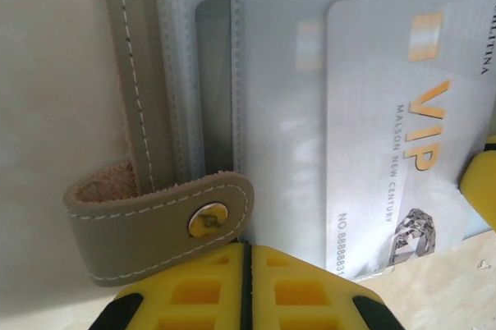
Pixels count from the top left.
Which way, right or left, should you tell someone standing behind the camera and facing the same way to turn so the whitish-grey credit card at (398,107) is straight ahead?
Right

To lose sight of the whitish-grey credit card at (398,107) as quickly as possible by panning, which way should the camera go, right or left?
Left

